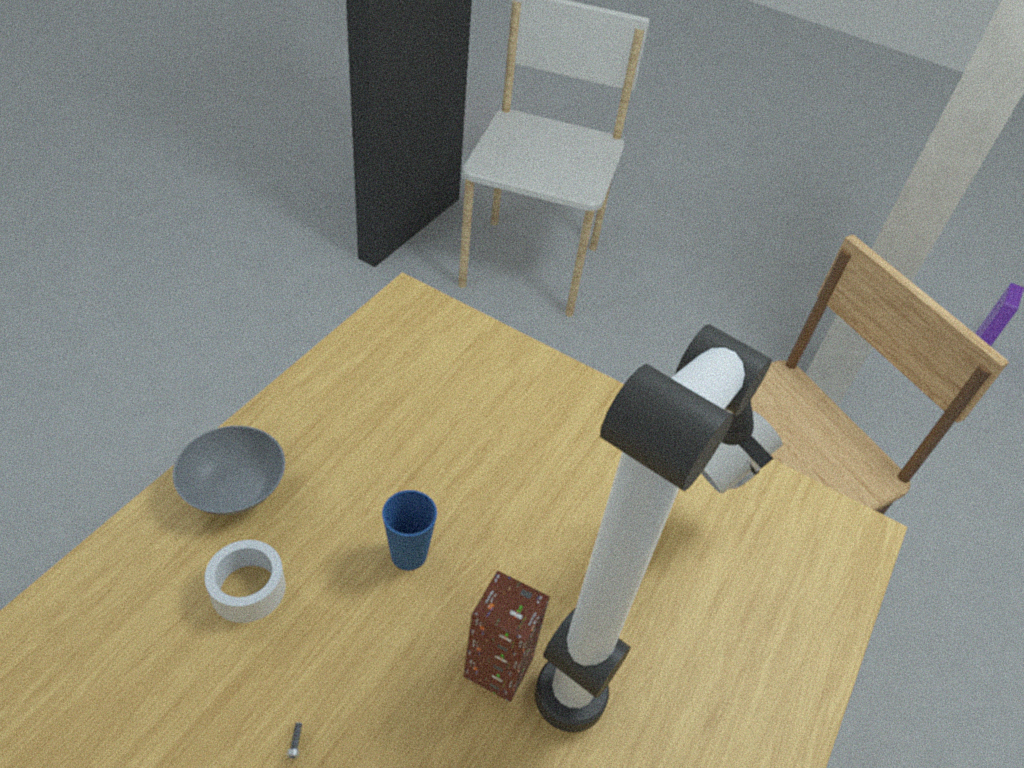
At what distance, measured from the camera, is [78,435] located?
7.495 feet

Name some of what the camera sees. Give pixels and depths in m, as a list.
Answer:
- box (504, 635): 0.986 m
- bolt (295, 742): 1.033 m

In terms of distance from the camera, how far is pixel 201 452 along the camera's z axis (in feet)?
4.238

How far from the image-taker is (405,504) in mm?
1197

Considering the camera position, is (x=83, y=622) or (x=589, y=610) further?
(x=83, y=622)

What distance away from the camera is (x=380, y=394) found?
56.88 inches

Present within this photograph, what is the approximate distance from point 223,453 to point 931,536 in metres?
1.954

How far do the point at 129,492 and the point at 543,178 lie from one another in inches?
57.64

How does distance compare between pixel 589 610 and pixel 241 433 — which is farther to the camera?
pixel 241 433

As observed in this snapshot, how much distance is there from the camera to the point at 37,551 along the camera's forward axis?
2.042 meters

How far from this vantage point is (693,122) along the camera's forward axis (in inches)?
148.19

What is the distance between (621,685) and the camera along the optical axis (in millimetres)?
1136

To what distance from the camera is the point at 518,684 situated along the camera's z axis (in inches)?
43.24

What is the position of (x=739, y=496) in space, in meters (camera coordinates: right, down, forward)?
(0.374, 0.185, 1.373)

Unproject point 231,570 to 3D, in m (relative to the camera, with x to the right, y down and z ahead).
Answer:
(-0.399, 0.266, 1.188)

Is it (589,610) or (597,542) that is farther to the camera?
(589,610)

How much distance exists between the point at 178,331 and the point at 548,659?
77.50 inches

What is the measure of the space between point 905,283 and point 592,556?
47.35 inches
